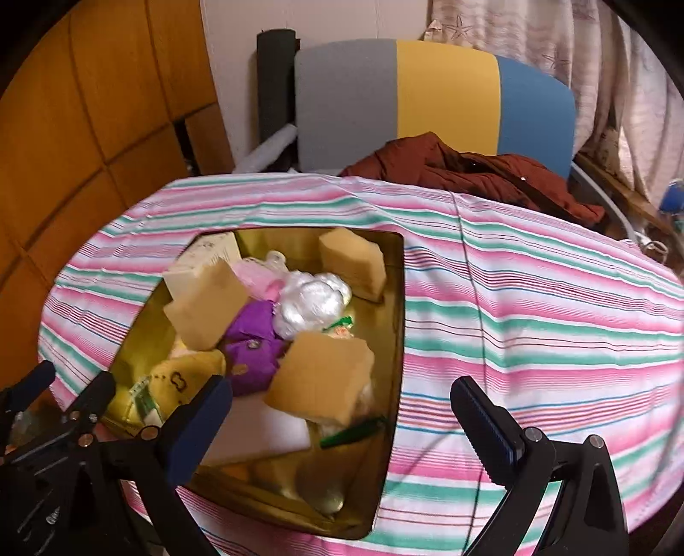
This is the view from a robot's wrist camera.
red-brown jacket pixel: x=470, y=170
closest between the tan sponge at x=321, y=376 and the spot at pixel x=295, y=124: the tan sponge at x=321, y=376
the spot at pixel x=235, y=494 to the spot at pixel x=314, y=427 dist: 3.7 in
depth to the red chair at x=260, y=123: red chair not found
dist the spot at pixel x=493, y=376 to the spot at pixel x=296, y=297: 7.7 in
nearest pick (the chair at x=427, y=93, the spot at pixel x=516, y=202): the spot at pixel x=516, y=202
